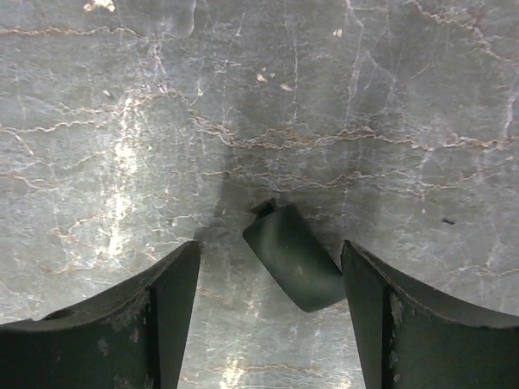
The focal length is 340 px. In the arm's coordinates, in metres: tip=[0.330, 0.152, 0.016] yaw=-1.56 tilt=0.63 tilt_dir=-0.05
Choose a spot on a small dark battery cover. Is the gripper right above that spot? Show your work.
Small dark battery cover: pixel (280, 237)
Where the gripper would land: (268, 248)
Error right in the picture ≈ 0.004 m
Error up in the picture ≈ 0.009 m
Picture right, in the arm's axes = (cos(yaw), sin(yaw)) = (cos(-1.56), sin(-1.56)) = (0.011, -1.000)
Picture up, in the arm's axes = (-sin(yaw), cos(yaw)) = (1.000, 0.011)
Move = error right · picture right + error up · picture up = 0.004 · (0.011, -1.000) + 0.009 · (1.000, 0.011) = (0.009, -0.004) m
Goal = tip + move = (0.330, 0.152) + (0.009, -0.004) = (0.339, 0.148) m
Length of the move = √(0.009² + (-0.004)²) = 0.010 m
Lined up (within 0.02 m)? 0.010 < 0.02, so yes
